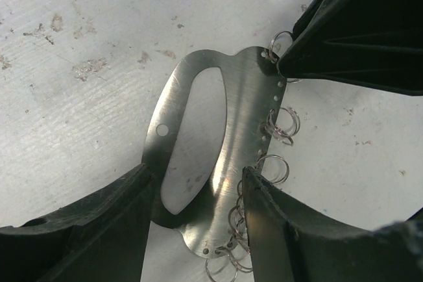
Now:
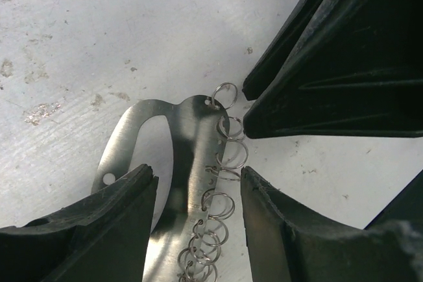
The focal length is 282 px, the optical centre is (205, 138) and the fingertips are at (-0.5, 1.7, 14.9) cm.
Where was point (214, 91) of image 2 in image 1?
[270, 43]
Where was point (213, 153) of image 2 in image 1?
[268, 109]
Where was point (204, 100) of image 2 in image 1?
[260, 52]
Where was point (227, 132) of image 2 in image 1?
[283, 87]
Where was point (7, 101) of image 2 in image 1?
[57, 56]
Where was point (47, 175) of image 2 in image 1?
[94, 132]
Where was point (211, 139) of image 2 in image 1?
[266, 94]
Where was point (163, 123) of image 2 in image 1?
[217, 76]
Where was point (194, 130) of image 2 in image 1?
[249, 84]
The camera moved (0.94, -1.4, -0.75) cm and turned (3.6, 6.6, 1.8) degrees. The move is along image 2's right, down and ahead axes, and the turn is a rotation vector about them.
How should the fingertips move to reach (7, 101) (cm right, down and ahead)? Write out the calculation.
Match in image 1: (57, 56)
Lens distortion: small
Without the rotation = (57, 56) rotated by (-3.6, -6.6, -1.8) degrees = (13, 75)
Disparity in y = 75 − 101 = -26 px
Pixels from centre = 75 − 138 = -63 px
Depth = (focal length × move down − pixels from centre × move ahead) / disparity = (282 × (-1.4) − (-63) × (-0.75)) / (-26) = (-394.8 − 47.25) / (-26) = -442.05 / (-26) = 17.0 cm
Right of the camera ≈ -12.1 cm
Down from the camera ≈ -2.3 cm
From the fingertips = (right, down, depth) − fingertips = (-12.1, -2.3, 17.0) − (-0.5, 1.7, 14.9) = (-11.6, -4.0, 2.1) cm
Between the fingers? no
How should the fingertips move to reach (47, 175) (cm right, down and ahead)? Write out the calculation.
Match in image 1: (94, 132)
Lens distortion: small
Without the rotation = (94, 132) rotated by (-3.6, -6.6, -1.8) degrees = (55, 154)
Disparity in y = 154 − 175 = -21 px
Pixels from centre = 154 − 138 = 16 px
Depth = (focal length × move down − pixels from centre × move ahead) / disparity = (282 × (-1.4) − 16 × (-0.75)) / (-21) = (-394.8 − (-12)) / (-21) = -382.8 / (-21) = 18.2 cm
Right of the camera = (x − centre x) × depth / focal length = (47 − 205) × 18.2 / 282 = -10.2 cm
Down from the camera = (y − centre y) × depth / focal length = (175 − 138) × 18.2 / 282 = 2.4 cm
From the fingertips = (right, down, depth) − fingertips = (-10.2, 2.4, 18.2) − (-0.5, 1.7, 14.9) = (-9.7, 0.7, 3.3) cm
Between the fingers? no
